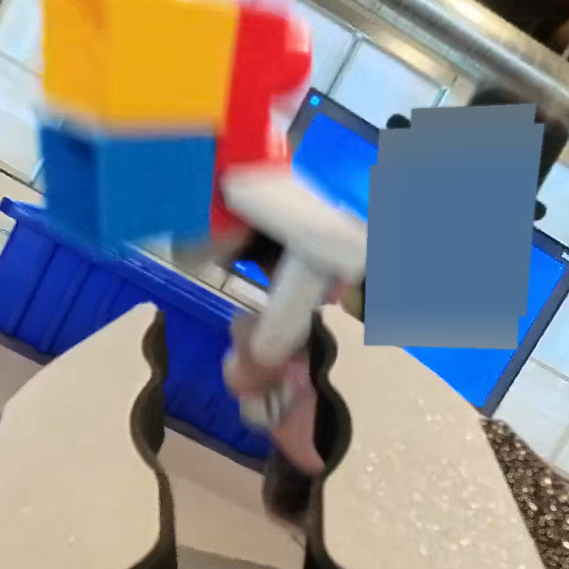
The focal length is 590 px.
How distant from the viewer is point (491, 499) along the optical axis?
0.079 m

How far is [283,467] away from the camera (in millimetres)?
283

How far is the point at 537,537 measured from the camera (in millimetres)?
74

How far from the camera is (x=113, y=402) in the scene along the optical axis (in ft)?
0.305

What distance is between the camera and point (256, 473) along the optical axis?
474 millimetres

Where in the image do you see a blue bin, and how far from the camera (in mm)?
(69, 290), 477 mm

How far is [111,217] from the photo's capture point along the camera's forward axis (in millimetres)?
150

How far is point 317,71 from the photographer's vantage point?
4427 mm

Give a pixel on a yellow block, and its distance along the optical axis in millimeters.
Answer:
[137, 45], 140 millimeters

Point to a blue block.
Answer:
(130, 183)
